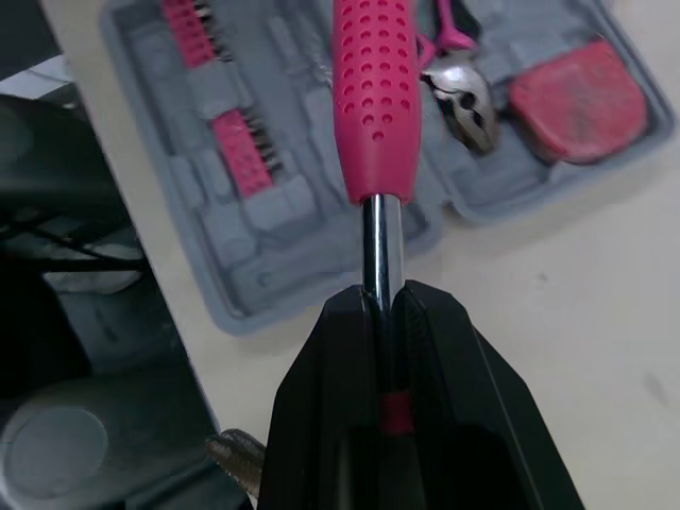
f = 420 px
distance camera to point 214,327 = 21.3 cm
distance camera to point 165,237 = 22.2 cm
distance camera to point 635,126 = 20.2 cm
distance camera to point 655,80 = 20.8 cm
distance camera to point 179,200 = 21.2 cm
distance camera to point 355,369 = 6.4 cm
